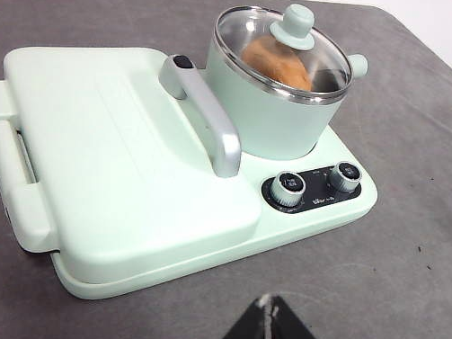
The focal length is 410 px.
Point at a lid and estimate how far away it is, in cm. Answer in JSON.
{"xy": [242, 25], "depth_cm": 44.6}
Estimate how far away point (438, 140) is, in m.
0.73
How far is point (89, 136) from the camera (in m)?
0.34
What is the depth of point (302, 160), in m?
0.47
